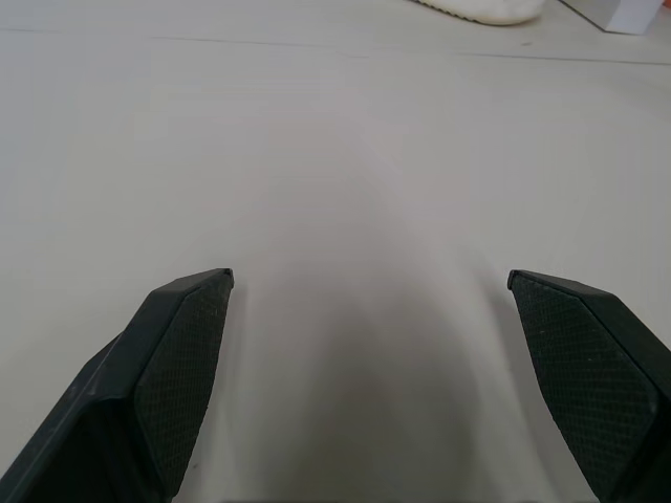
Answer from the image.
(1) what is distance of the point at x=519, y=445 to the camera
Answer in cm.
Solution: 9.1 cm.
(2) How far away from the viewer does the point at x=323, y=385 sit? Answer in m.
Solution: 0.098 m.
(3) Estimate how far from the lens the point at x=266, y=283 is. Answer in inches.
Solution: 4.6 in.
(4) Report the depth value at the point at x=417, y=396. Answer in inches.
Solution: 3.8 in.
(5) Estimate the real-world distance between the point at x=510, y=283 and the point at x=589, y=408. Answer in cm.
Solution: 4.0 cm.
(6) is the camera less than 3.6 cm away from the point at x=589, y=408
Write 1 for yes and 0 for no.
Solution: 0
